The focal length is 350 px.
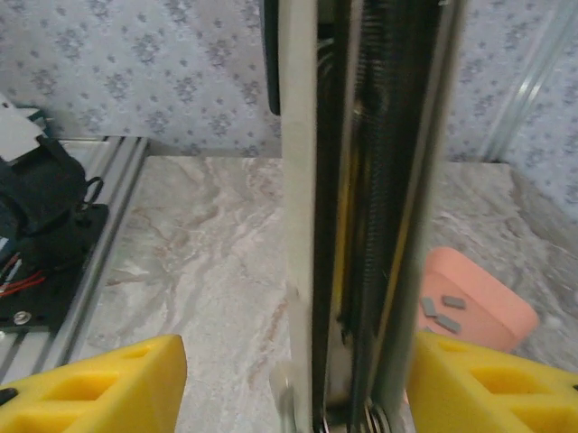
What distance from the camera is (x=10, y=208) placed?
1.045 ft

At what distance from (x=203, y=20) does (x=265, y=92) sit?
0.153m

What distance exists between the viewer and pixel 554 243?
0.541m

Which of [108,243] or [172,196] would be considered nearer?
[108,243]

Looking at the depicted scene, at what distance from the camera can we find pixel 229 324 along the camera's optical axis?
385 millimetres

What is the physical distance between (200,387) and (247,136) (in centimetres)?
48.5

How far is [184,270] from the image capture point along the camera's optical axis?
0.435 meters

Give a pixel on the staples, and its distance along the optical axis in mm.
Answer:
[449, 324], 403 mm

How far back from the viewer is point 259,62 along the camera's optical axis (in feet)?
1.981

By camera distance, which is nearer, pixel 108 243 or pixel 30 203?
pixel 30 203

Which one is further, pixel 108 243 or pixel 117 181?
pixel 117 181

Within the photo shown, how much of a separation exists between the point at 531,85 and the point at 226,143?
60.1 cm

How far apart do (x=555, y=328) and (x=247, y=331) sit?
0.367 metres

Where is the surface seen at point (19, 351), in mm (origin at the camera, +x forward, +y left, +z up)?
(342, 265, -132)

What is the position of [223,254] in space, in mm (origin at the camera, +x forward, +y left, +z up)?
(461, 87, -50)

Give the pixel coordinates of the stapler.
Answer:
(361, 180)

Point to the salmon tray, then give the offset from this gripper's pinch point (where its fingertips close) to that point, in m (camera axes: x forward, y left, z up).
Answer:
(484,281), offset (0.326, -0.232, -0.043)

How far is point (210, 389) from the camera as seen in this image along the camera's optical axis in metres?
0.330

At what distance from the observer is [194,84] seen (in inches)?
24.30

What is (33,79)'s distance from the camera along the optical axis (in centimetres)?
58.4
